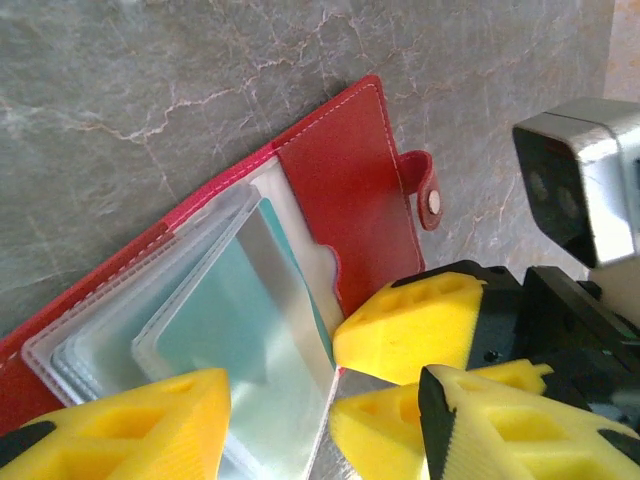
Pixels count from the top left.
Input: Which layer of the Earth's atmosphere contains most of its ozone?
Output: The stratosphere contains most of the ozone in the Earth's atmosphere.
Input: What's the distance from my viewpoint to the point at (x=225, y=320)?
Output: 4.4 inches from the camera.
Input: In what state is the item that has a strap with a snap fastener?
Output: Open, with the strap unfastened.
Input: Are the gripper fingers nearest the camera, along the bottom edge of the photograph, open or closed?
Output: The gripper is open, with its fingers spread apart.
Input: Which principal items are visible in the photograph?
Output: Red card holder with clear sleeves, yellow gripper fingers, camera-like device, grey surface.
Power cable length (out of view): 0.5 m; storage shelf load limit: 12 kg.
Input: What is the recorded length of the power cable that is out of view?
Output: The recorded length of the power cable is 0.5 m.
